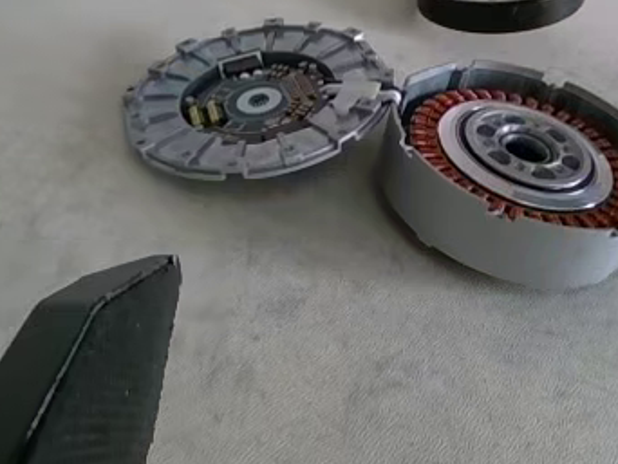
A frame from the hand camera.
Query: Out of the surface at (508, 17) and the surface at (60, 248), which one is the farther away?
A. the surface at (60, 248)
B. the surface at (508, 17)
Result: B
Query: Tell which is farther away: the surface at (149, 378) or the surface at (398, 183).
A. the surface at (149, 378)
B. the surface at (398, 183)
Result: B
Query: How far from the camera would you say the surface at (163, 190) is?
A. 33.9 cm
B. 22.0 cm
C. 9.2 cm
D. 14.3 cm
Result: B
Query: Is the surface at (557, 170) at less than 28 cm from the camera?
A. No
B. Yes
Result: B
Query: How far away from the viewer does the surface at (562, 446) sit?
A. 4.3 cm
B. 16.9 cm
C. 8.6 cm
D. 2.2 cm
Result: B
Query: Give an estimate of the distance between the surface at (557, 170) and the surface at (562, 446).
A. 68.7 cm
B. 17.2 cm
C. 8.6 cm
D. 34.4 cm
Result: C
